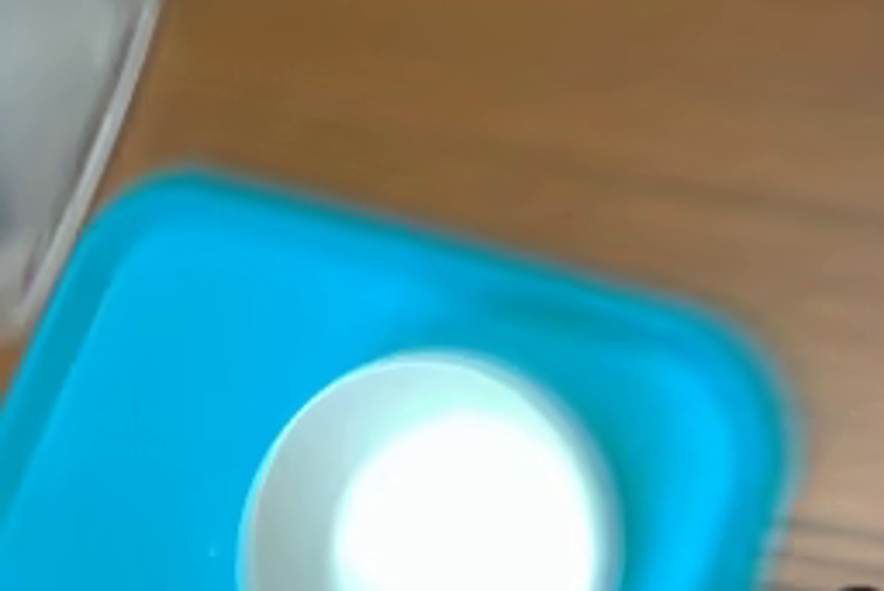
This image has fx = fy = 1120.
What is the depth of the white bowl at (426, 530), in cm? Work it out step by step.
Actual size ≈ 12.2 cm
Edge pixels: (239, 554), (619, 554)
Size in the image = 619 − 239 = 380 px
Distance from the camera = focal length × actual size / size in the image = 1120 × 12.2 / 380 = 36.0 cm
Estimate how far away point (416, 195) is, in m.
0.445
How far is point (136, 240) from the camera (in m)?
0.483
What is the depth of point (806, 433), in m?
0.357
